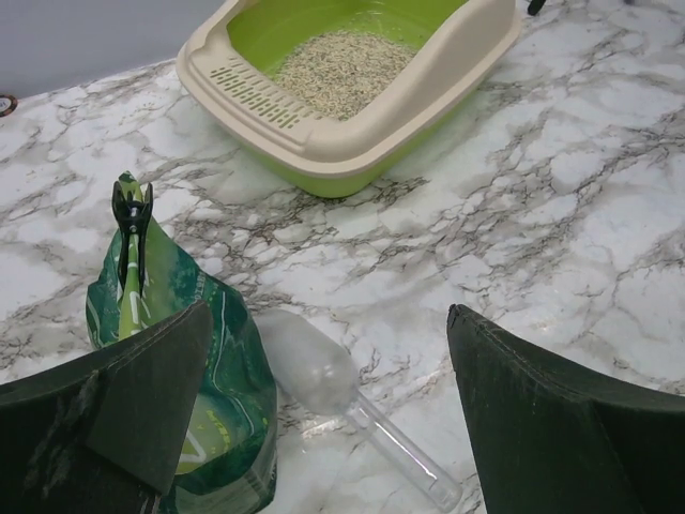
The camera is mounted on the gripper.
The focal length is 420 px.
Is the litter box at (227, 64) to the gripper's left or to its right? Left.
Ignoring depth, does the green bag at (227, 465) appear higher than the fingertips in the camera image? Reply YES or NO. NO.
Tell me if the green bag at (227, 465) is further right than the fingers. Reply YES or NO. NO.
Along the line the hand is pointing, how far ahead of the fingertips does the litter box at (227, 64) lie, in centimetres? 36.5 cm.
